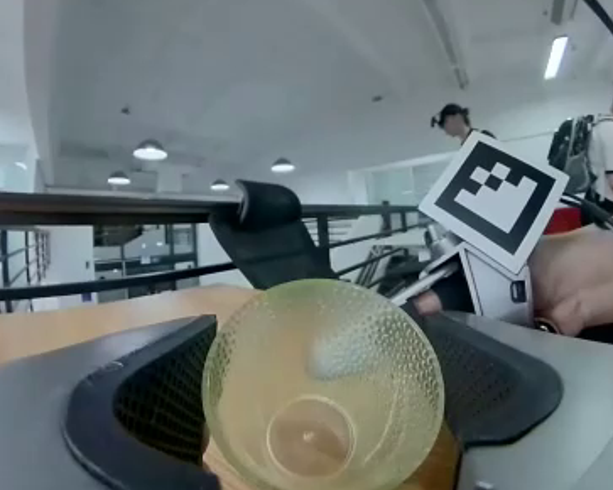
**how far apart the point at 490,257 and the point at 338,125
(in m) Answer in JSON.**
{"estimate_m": 5.63}

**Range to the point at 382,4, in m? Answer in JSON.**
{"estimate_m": 2.12}

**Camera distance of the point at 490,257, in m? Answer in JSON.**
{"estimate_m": 0.12}

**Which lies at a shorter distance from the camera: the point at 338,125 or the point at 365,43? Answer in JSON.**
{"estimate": "point at 365,43"}

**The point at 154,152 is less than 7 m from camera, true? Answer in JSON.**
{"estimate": true}

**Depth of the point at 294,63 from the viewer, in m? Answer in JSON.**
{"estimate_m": 3.14}

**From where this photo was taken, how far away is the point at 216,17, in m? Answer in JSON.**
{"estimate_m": 2.11}

